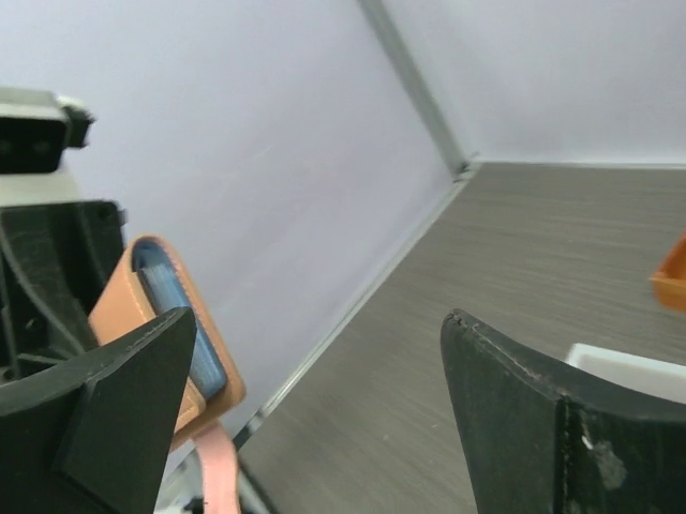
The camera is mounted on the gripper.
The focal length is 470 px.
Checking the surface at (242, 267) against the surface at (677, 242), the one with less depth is the surface at (677, 242).
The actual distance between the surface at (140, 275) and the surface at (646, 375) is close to 44.1cm.
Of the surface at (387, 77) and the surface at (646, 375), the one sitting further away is the surface at (387, 77).
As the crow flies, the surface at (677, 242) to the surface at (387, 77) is 53.9cm.
